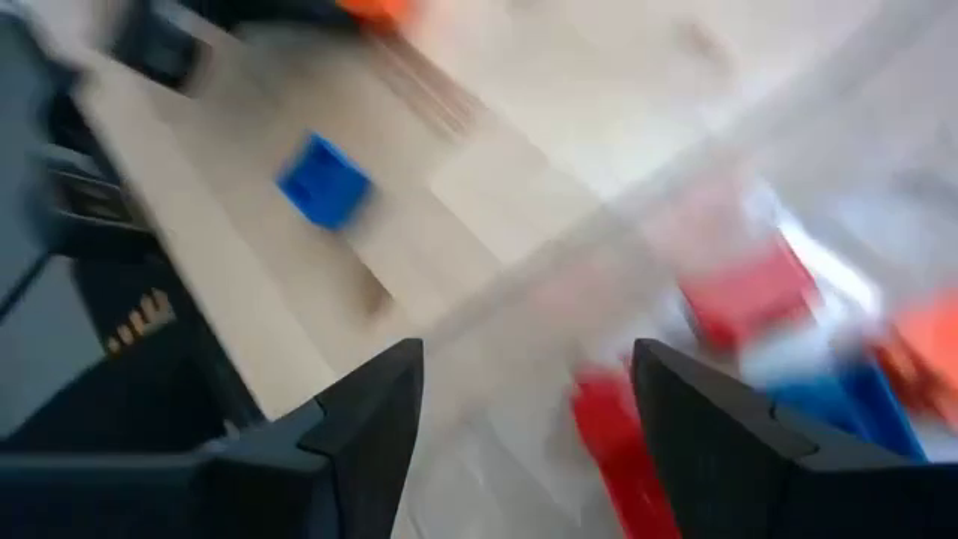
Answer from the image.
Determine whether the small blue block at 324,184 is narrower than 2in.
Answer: yes
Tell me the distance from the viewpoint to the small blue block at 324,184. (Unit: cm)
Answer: 23.0cm
